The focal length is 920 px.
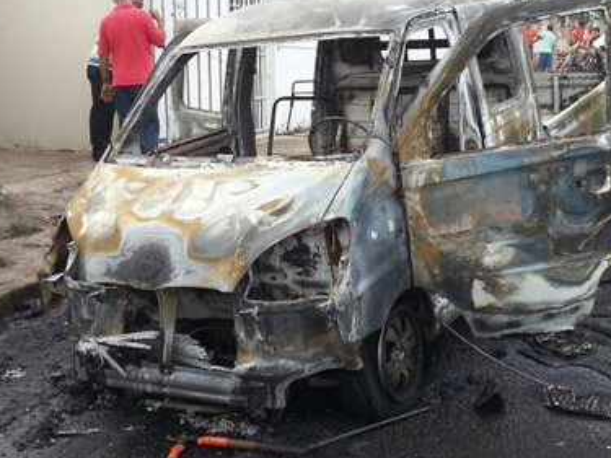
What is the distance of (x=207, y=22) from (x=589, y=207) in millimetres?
2381

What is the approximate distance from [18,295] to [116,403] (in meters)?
1.96

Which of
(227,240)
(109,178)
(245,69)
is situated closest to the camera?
(227,240)

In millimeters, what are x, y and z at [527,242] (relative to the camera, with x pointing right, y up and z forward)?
(1083, -64, 4531)

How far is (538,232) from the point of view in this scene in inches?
180

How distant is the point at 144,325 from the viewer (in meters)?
4.09

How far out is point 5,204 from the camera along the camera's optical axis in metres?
8.55

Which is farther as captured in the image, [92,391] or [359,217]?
[92,391]

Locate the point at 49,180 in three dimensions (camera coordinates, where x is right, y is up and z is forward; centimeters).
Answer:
(-273, 52, 975)

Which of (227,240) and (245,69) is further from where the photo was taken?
(245,69)

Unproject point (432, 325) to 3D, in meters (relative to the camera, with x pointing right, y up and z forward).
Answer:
(0.63, -0.48, 4.58)

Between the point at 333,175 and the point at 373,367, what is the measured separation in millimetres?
875

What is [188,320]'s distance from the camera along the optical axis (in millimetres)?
4014

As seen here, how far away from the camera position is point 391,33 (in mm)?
4536

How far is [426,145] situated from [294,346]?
122 cm

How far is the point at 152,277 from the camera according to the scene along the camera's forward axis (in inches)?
149

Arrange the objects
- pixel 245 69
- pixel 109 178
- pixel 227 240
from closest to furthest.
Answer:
pixel 227 240, pixel 109 178, pixel 245 69

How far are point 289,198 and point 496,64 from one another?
2236 millimetres

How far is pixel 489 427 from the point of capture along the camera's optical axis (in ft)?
13.5

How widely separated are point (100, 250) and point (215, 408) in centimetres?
86

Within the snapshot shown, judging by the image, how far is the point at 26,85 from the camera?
1178 centimetres

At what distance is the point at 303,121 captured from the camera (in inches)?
284
